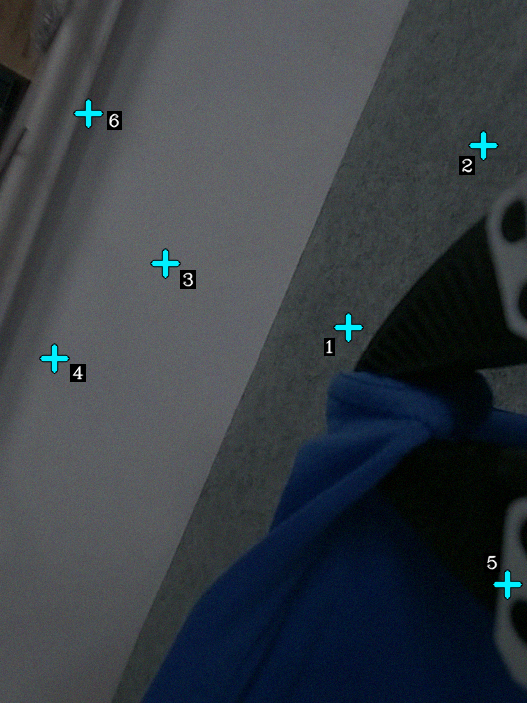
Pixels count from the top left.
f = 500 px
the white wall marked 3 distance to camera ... 0.474 m
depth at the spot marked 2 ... 0.369 m
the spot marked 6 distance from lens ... 0.414 m
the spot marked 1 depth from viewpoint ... 0.427 m
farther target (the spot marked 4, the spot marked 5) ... The spot marked 4
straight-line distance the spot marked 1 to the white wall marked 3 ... 0.184 m
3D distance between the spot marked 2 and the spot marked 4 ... 0.396 m
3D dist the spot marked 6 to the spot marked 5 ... 0.450 m
